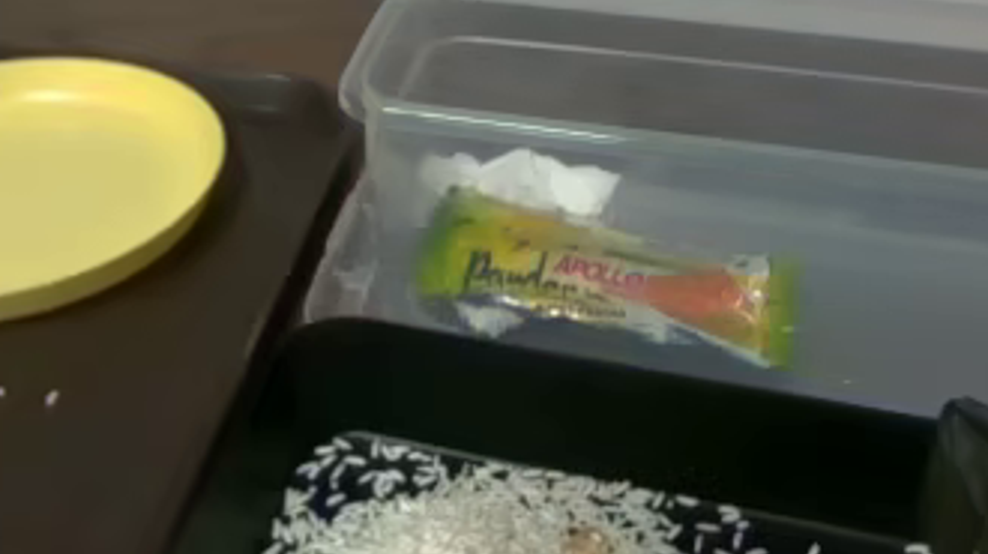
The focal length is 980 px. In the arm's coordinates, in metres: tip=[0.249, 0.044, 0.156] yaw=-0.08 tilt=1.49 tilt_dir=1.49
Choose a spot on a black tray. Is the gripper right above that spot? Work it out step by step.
Black tray: pixel (815, 462)
Where the gripper would land: below the image
Gap right in the image ≈ 0.112 m
Gap up in the image ≈ 0.130 m
Image right, in the arm's axes = (cos(yaw), sin(yaw)) = (cos(-0.08), sin(-0.08)) = (0.997, -0.080)
Image up, in the arm's axes = (-sin(yaw), cos(yaw)) = (0.080, 0.997)
Move = gap right · image right + gap up · image up = 0.112 · (0.997, -0.080) + 0.130 · (0.080, 0.997) = (0.122, 0.121) m
Goal = tip + move = (0.249, 0.044) + (0.122, 0.121) = (0.371, 0.165) m
Distance to move = √(0.122² + 0.121²) = 0.172 m
Lined up (within 0.02 m)? 0.172 ≥ 0.02, so no
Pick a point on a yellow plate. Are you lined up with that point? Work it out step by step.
Yellow plate: pixel (4, 184)
Where the gripper would land: below the image
Gap right in the image ≈ -0.183 m
Gap up in the image ≈ 0.291 m
Image right, in the arm's axes = (cos(yaw), sin(yaw)) = (cos(-0.08), sin(-0.08)) = (0.997, -0.080)
Image up, in the arm's axes = (-sin(yaw), cos(yaw)) = (0.080, 0.997)
Move = gap right · image right + gap up · image up = -0.183 · (0.997, -0.080) + 0.291 · (0.080, 0.997) = (-0.159, 0.305) m
Goal = tip + move = (0.249, 0.044) + (-0.159, 0.305) = (0.090, 0.349) m
Distance to move = √((-0.159)² + 0.305²) = 0.344 m
Lined up (within 0.02 m)? 0.344 ≥ 0.02, so no
